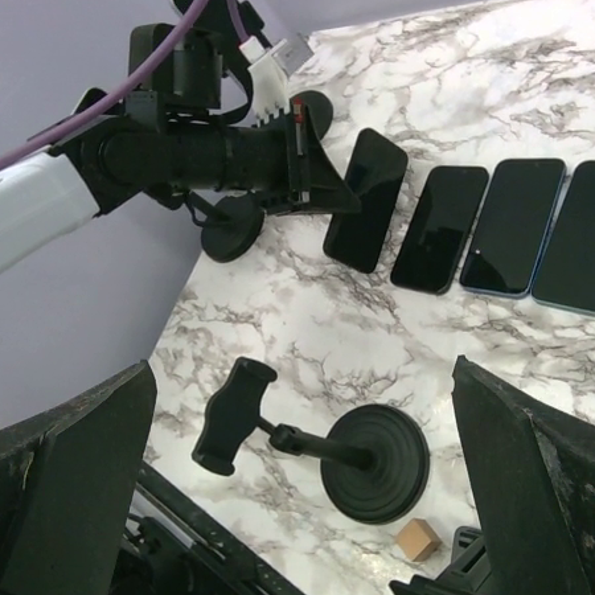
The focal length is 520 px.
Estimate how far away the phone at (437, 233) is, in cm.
58.0
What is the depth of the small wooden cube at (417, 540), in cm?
40.8
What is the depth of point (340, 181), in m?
0.524
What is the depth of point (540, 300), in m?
0.465
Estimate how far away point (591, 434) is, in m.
0.092
